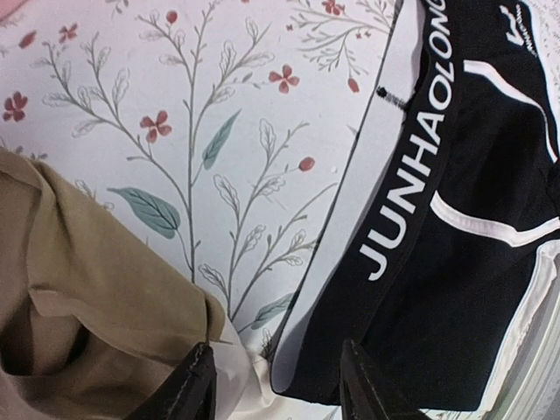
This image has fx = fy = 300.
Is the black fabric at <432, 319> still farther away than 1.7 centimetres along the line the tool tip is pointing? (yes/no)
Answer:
Yes
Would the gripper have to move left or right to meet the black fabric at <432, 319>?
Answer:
Right
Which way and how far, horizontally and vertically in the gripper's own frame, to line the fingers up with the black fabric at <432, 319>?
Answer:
Right 8.8 centimetres and down 3.4 centimetres
